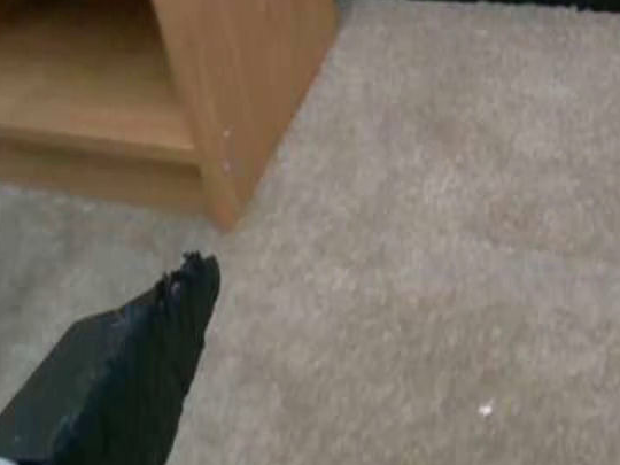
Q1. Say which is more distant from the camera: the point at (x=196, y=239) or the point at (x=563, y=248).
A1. the point at (x=196, y=239)

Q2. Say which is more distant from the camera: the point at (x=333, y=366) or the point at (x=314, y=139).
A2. the point at (x=314, y=139)

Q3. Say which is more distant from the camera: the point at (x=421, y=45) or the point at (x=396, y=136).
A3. the point at (x=421, y=45)

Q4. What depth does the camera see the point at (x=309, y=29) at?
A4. ~665 millimetres

